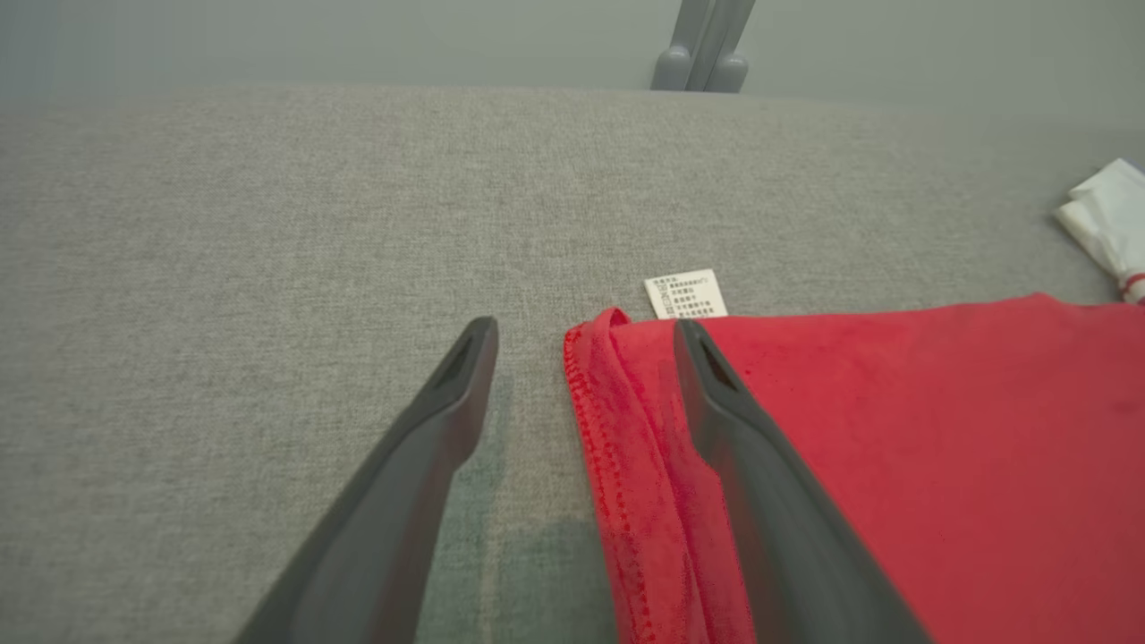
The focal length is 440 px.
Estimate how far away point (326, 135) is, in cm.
18.3
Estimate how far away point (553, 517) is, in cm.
11.2
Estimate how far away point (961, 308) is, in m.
0.157
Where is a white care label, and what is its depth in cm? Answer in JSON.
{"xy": [686, 292], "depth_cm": 15.3}
